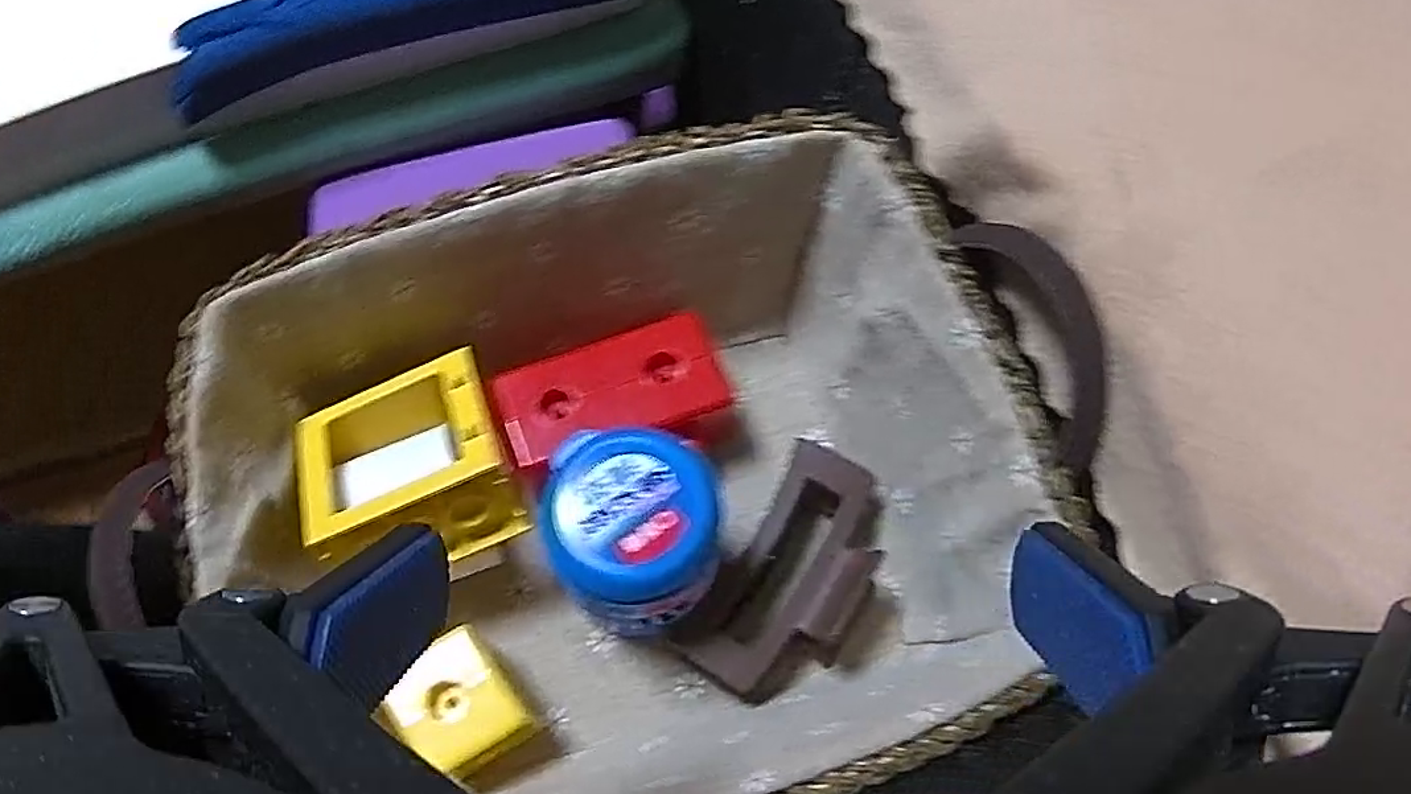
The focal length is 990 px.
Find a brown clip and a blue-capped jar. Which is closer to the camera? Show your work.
Brown clip: pixel (789, 591), depth ≈ 30.8 cm
Blue-capped jar: pixel (630, 525), depth ≈ 25.3 cm
Compare the depths: 25.3 < 30.8
Closer: blue-capped jar
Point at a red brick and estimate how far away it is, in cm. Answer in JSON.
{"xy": [617, 386], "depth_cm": 31.5}
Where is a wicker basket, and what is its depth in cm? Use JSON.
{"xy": [901, 293], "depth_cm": 30.2}
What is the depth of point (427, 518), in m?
0.269
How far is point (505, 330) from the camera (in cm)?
31.9
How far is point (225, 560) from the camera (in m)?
0.237
